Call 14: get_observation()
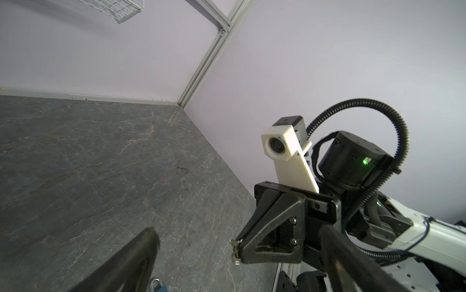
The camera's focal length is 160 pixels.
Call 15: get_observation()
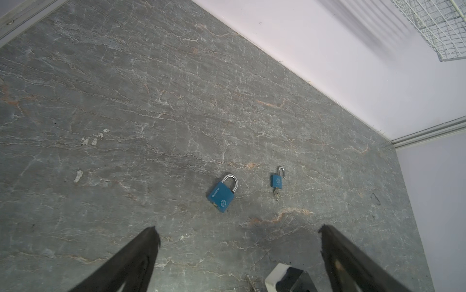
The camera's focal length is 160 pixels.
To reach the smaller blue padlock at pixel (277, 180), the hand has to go right.
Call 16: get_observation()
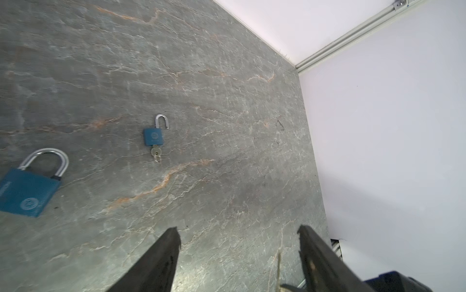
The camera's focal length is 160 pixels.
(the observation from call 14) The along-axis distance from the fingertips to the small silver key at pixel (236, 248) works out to 1.1 in.
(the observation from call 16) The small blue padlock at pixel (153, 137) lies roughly 8.2 in from the fingertips.
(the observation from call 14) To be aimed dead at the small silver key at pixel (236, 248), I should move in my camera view down.
